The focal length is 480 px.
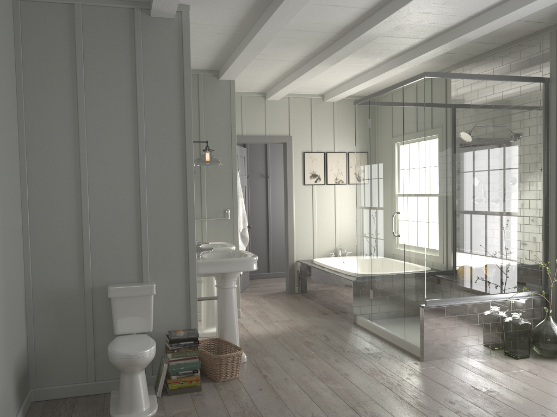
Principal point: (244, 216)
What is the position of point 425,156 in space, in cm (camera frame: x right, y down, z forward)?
(147, -49, 391)

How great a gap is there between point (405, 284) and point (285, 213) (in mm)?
2686

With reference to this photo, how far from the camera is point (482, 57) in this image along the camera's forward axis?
4877mm

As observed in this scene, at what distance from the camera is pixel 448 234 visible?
3.99 m

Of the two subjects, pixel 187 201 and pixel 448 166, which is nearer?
pixel 187 201

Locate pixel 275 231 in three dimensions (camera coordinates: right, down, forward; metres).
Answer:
(0.51, 0.25, 8.02)

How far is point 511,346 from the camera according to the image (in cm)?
398

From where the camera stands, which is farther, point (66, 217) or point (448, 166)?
point (448, 166)

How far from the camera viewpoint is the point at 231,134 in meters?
5.40

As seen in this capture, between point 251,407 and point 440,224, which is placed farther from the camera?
point 440,224

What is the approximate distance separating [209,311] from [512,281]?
278 centimetres

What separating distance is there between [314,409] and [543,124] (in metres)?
3.16

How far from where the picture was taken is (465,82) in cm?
398

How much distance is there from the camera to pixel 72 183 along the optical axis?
131 inches

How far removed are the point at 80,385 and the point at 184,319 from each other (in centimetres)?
85

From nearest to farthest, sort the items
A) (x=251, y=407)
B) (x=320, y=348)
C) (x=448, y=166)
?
(x=251, y=407) < (x=448, y=166) < (x=320, y=348)

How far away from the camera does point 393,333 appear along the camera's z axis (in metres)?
4.46

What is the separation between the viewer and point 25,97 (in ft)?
10.6

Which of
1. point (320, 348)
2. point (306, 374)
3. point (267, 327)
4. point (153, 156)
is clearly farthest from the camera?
point (267, 327)

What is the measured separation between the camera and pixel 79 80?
3.32 meters

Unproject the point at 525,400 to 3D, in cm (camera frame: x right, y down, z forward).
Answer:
(185, 122, 317)

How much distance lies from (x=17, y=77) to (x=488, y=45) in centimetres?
416

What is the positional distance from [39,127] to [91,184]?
20.1 inches
